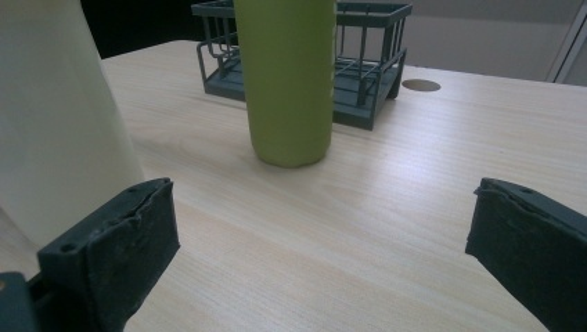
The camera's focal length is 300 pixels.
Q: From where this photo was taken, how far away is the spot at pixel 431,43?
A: about 142.9 centimeters
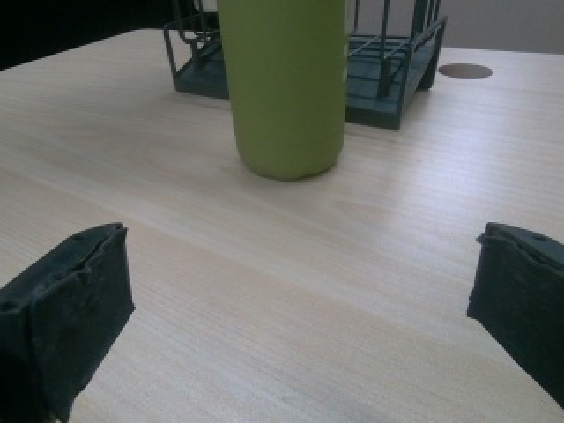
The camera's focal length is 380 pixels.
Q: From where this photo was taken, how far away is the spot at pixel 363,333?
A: about 15.0 centimeters
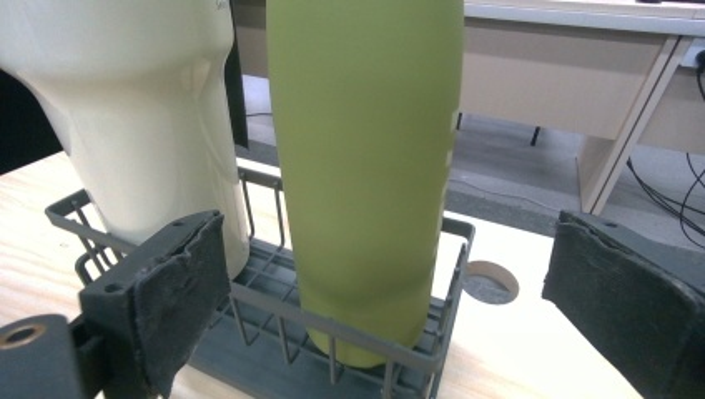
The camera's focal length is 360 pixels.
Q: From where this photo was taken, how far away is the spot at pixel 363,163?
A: about 11.9 centimeters
